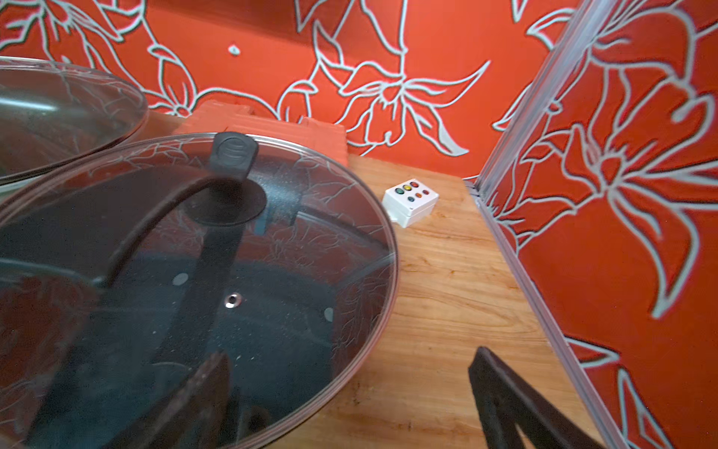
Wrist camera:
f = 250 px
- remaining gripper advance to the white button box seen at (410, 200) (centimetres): 31
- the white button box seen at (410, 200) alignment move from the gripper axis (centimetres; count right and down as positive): +9, +7
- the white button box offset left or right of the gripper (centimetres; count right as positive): +9
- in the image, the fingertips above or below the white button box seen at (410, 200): below
